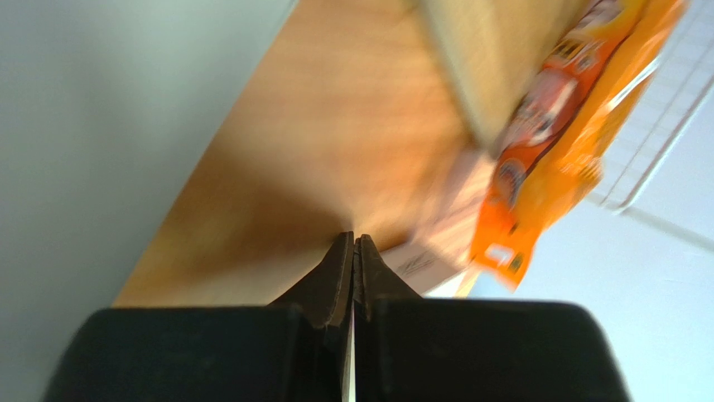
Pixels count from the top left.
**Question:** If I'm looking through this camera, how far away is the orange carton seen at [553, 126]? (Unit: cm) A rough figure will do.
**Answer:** It's roughly 17 cm from the lens.

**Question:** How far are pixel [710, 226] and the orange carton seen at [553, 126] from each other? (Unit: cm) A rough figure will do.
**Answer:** My estimate is 30 cm.

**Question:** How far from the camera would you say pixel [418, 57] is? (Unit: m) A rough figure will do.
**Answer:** It's roughly 0.13 m from the lens.

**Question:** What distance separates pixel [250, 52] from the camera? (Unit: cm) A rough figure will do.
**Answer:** 8 cm, roughly.

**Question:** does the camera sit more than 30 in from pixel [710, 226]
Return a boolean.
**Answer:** False

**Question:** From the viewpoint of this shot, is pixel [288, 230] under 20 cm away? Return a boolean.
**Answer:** True

